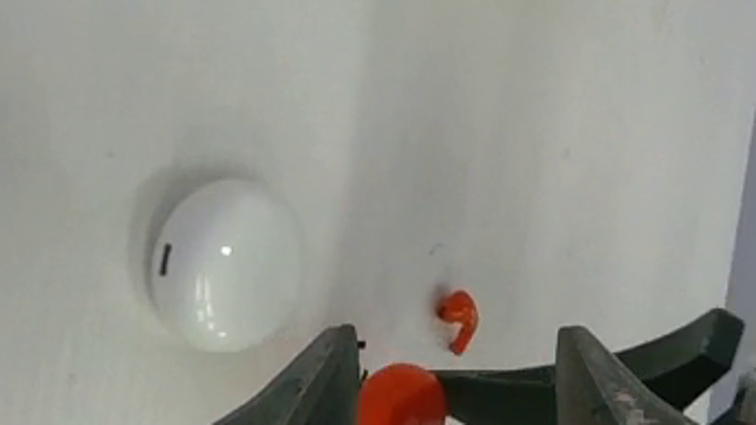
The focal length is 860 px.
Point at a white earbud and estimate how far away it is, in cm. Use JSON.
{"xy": [225, 263], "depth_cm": 23.2}
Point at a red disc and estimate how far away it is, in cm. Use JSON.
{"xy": [402, 410], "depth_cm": 28.3}
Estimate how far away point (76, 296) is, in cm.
21.5
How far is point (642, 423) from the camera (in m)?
0.098
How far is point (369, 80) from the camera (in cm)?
30.3
